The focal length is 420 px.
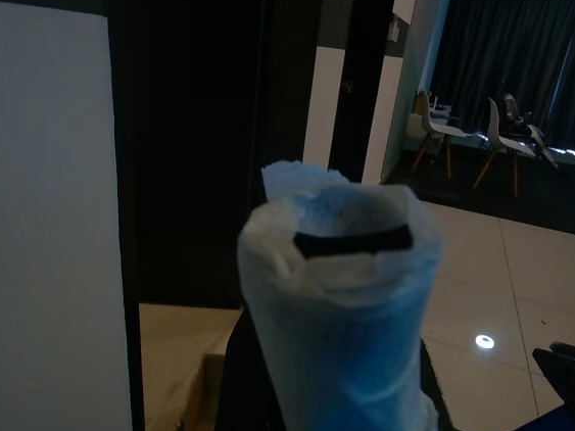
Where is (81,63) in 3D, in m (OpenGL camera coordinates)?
(-0.222, 0.164, -0.443)

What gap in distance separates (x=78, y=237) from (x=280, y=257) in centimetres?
46.4

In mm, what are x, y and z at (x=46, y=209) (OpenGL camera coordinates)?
(-269, 7, -463)

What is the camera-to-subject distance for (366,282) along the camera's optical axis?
0.13m

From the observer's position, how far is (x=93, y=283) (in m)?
0.56

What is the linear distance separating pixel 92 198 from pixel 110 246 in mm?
83

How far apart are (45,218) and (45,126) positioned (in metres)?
0.10

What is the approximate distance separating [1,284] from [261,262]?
17.14 inches

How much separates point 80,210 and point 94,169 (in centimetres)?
5.4

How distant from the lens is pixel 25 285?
1.539 feet

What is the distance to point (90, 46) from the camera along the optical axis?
0.45 metres

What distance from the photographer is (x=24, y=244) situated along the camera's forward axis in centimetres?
45.3

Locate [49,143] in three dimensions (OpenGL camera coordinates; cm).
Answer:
(-25.4, 7.7, -44.1)

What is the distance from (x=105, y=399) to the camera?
67.8 cm

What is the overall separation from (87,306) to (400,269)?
1.820 feet

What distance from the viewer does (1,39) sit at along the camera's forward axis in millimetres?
364

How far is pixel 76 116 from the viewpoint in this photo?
46.0 centimetres

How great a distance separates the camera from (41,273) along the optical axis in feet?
1.59
